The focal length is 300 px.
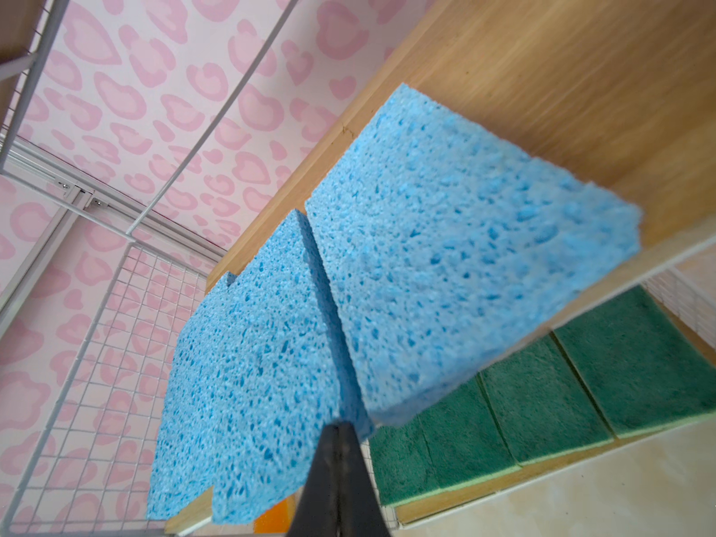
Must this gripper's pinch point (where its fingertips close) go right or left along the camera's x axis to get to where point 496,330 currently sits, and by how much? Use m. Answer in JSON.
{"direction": "right", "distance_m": 0.041}

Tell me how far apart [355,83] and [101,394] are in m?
0.679

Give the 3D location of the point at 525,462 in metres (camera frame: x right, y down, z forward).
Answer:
(0.134, 0.147, 0.252)

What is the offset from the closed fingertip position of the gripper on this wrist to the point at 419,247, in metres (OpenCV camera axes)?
(0.027, -0.057, 0.004)

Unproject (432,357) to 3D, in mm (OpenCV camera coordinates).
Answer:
(19, 22, 81)

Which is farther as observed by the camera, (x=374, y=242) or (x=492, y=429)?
(x=492, y=429)

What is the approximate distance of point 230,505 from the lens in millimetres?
109

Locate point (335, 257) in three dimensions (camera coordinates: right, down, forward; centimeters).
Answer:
(-1.0, -0.4, 12.5)

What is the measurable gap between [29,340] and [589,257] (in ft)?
2.451

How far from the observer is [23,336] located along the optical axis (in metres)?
0.470

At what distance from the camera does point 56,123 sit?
0.484m

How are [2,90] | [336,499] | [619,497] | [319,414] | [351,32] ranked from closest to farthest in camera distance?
[336,499] < [319,414] < [2,90] < [619,497] < [351,32]

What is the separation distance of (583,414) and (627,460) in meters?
0.044

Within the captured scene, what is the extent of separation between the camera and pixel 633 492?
0.762 feet

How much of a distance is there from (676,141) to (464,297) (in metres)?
0.059

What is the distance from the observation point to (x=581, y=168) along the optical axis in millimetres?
89

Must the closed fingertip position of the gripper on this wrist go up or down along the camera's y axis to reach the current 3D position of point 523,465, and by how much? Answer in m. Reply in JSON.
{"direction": "down", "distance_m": 0.100}

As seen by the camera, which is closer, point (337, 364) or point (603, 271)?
point (603, 271)

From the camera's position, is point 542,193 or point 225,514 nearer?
point 542,193

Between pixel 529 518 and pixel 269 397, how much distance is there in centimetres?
26.9

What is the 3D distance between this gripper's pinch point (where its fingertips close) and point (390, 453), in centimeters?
26.5

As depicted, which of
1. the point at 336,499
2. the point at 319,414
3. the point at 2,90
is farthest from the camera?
the point at 2,90

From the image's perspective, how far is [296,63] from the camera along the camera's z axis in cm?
40.1

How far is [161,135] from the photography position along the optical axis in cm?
49.7

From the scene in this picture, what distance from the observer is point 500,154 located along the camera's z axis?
0.299 ft

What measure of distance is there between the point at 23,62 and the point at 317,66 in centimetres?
31.5

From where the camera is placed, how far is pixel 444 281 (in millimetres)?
87
